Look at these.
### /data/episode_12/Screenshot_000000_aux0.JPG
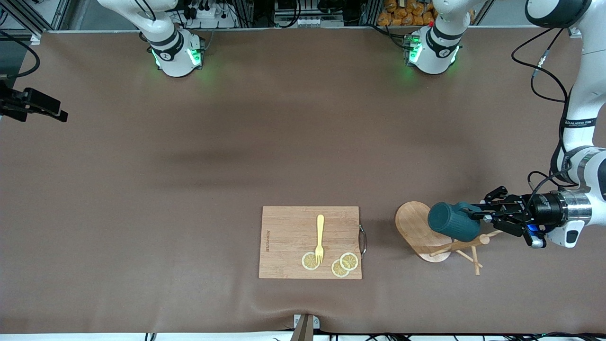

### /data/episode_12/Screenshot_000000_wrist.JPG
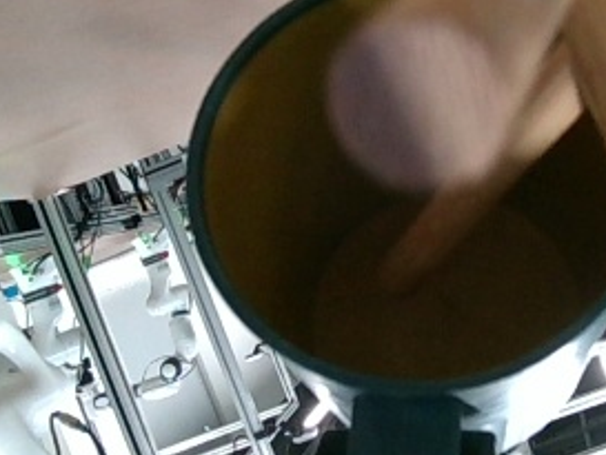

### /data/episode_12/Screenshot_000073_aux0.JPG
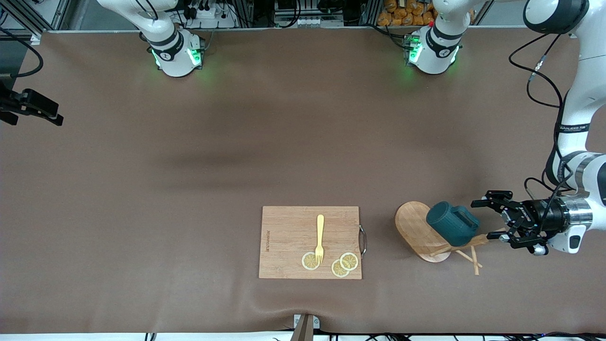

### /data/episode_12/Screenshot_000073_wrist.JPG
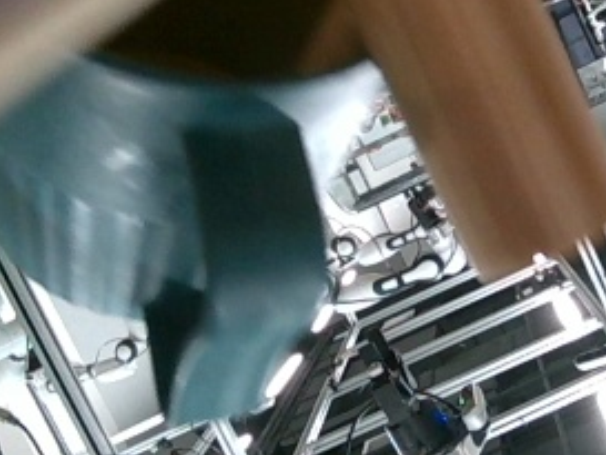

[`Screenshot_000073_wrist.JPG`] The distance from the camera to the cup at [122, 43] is 11.6 cm.
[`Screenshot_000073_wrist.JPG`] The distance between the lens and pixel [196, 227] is 12.3 cm.
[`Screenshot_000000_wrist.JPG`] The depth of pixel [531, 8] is 9.8 cm.
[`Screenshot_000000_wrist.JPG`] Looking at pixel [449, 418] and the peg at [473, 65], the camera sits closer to the peg at [473, 65].
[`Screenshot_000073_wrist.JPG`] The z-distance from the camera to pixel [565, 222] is 10.5 cm.
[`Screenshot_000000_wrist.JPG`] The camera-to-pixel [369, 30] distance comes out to 10.3 cm.
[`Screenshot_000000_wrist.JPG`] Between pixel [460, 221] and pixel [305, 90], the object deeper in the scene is pixel [460, 221].
